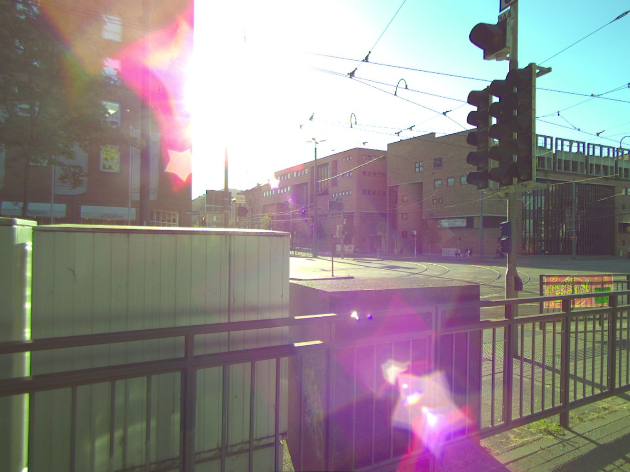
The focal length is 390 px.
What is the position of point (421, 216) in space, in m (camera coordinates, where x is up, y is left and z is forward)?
(3.62, -20.23, 73.48)

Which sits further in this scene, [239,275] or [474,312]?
[239,275]

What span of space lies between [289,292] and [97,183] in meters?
19.3

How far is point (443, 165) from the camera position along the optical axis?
67310mm

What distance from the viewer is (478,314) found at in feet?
27.8

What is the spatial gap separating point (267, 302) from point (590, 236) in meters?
74.8

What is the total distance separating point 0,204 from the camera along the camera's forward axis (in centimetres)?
2247

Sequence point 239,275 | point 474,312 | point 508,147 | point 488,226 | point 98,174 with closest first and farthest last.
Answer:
point 508,147 < point 474,312 < point 239,275 < point 98,174 < point 488,226

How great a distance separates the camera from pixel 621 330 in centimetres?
667

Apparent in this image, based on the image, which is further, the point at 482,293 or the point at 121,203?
the point at 121,203

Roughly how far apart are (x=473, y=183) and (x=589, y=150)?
83.4 m

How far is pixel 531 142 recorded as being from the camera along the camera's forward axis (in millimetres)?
4589

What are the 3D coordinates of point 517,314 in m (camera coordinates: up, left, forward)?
(-1.71, -4.57, 8.70)

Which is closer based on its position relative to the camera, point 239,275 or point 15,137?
point 15,137

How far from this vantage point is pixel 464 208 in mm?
64104

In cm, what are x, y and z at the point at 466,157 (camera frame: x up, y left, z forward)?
(104, -211, 535)

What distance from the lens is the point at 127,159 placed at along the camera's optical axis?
2171 centimetres

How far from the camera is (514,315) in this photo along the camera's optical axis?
859cm

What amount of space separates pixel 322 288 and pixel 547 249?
65395 mm

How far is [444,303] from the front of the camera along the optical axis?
1008cm

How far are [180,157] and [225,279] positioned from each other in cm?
1448

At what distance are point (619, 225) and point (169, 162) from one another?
88151mm

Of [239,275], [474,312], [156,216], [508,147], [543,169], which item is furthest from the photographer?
[543,169]
